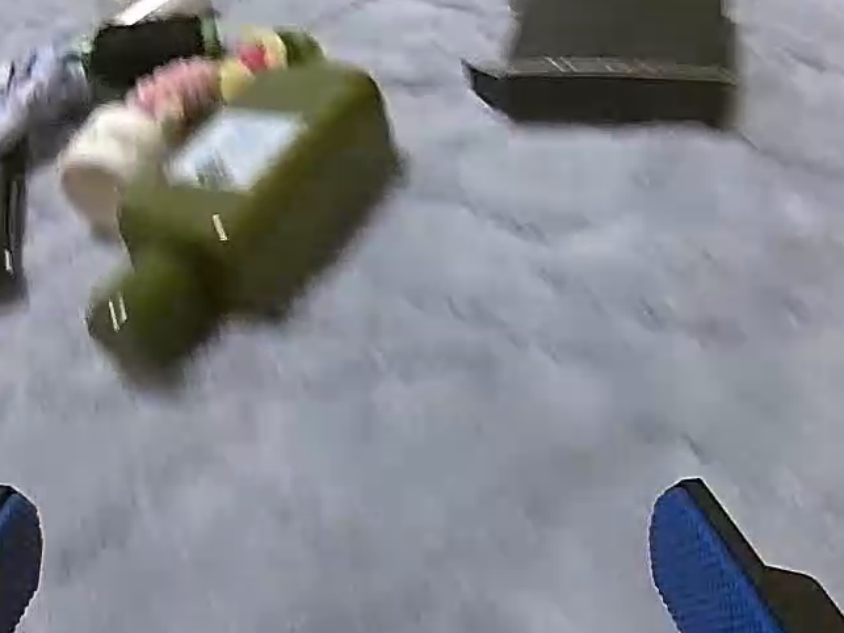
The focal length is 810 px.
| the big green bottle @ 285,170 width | 2.0 inches |
